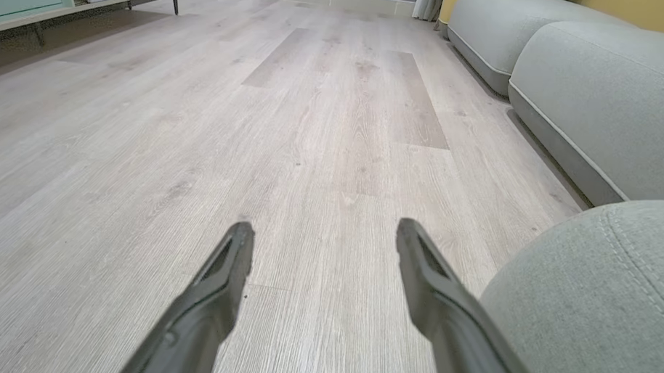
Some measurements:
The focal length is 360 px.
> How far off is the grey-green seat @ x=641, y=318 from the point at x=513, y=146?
108.0 centimetres
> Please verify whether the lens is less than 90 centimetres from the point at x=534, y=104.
No
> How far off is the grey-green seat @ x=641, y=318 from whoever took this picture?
19.4 centimetres
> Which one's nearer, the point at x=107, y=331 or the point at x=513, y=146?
The point at x=107, y=331
